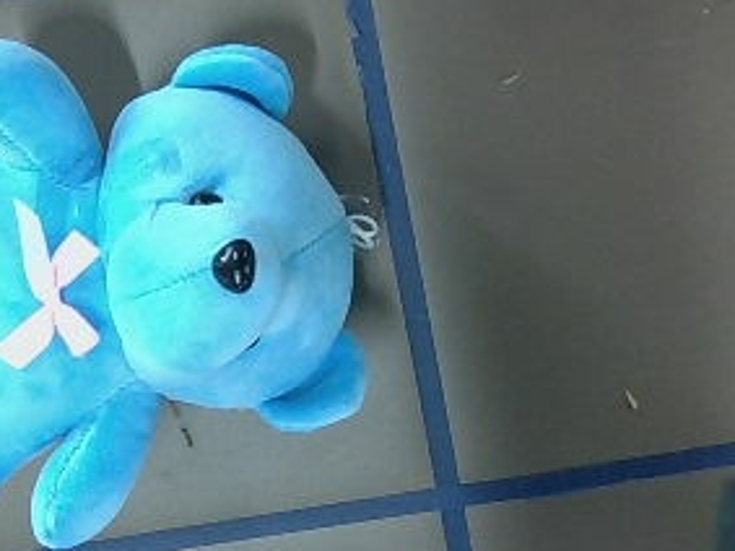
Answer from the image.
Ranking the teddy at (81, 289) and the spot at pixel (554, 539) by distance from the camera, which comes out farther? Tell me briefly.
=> The spot at pixel (554, 539) sits farther back.
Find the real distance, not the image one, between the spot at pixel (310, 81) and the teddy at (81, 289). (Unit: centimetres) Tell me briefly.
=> About 11.7 centimeters apart.
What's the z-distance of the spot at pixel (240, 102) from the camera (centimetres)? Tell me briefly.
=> About 42.3 centimeters.
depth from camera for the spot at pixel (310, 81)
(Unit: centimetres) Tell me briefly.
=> Approximately 45.1 centimeters.
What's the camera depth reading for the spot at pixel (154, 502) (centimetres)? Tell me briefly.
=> About 48.5 centimeters.
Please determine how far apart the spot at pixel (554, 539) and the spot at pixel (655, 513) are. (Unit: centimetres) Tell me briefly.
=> About 4.0 centimeters.
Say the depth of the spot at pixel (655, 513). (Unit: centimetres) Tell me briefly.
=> About 48.4 centimeters from the camera.
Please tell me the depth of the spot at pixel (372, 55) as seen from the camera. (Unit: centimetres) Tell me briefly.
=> I'd estimate 44.9 centimeters.
